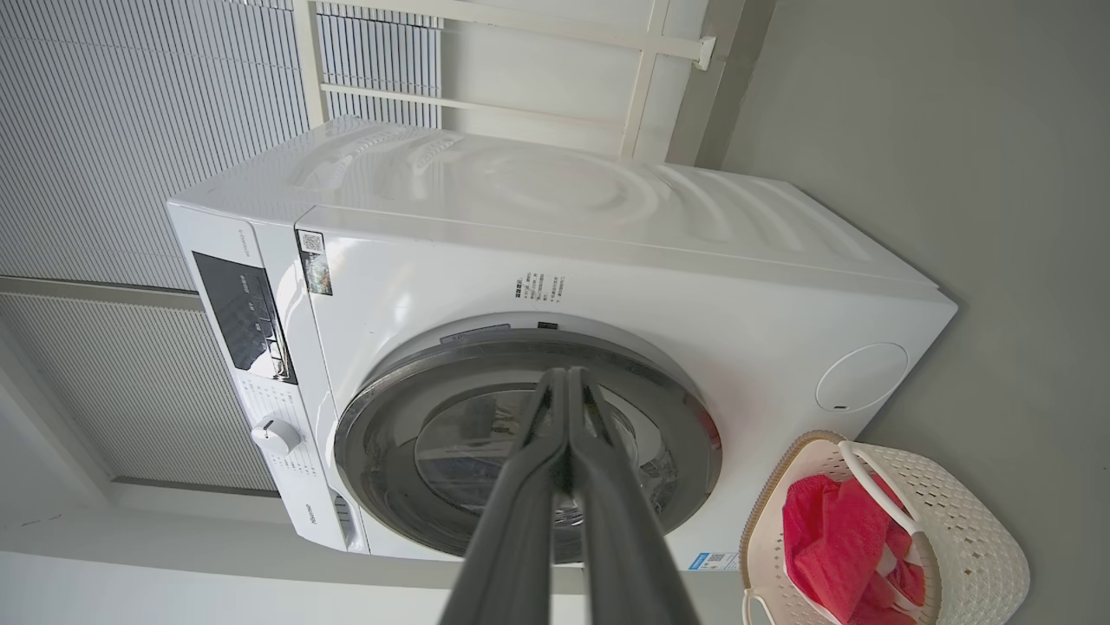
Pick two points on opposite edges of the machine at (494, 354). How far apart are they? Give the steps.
Physical span ≈ 80.4 cm
Edges: (207, 314), (880, 409)
Span in the image = √((880 - 207)² + (409 - 314)²) = 680 px
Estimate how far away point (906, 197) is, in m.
0.549
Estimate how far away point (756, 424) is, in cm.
53.8
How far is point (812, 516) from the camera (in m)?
0.473
